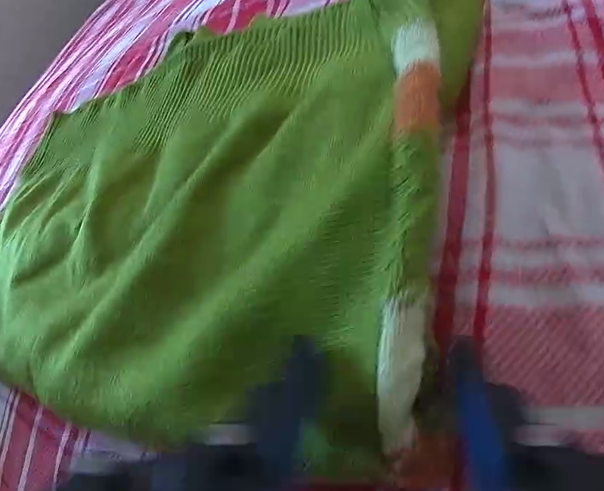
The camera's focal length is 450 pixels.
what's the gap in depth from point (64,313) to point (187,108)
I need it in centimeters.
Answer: The extra depth of point (187,108) over point (64,313) is 5.9 centimeters.
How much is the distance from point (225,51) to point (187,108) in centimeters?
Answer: A straight line from point (225,51) to point (187,108) would be 5.7 centimeters long.
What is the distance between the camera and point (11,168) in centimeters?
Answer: The estimated depth of point (11,168) from the camera is 55.5 centimeters.
